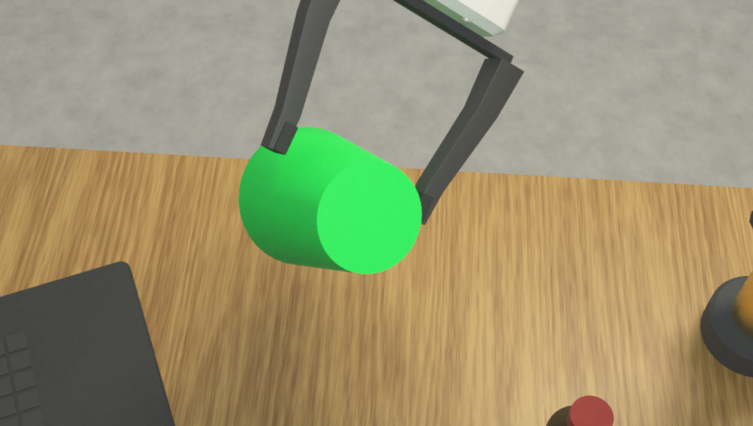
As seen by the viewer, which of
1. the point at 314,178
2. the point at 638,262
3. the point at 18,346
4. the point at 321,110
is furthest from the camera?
the point at 321,110

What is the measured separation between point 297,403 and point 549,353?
0.220m

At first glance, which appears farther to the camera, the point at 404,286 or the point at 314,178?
the point at 404,286

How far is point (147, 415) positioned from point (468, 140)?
392mm

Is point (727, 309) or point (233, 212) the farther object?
point (233, 212)

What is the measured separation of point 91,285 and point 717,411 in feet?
1.801

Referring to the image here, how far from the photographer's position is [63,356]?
2.781ft

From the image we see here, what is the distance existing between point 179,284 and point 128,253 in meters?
0.060

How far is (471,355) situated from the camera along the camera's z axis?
0.866m

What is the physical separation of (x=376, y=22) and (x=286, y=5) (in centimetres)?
22.6

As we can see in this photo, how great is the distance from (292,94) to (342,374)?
14.68 inches

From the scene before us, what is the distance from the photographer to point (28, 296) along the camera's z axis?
880mm

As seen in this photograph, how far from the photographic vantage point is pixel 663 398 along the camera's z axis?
0.845 metres

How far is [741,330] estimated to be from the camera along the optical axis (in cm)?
84.3

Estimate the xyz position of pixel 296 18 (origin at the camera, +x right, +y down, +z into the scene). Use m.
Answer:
(-0.044, -0.107, 0.551)

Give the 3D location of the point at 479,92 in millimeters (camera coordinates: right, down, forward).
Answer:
(61, -71, 594)

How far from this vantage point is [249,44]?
2.379 meters

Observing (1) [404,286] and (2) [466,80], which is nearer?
(1) [404,286]

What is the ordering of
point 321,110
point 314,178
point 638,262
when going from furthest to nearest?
point 321,110, point 638,262, point 314,178

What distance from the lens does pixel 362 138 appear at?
2.219 m

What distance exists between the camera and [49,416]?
816mm

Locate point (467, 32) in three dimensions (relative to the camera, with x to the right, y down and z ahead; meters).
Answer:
(0.053, -0.104, 0.581)

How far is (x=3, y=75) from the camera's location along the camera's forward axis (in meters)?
2.313
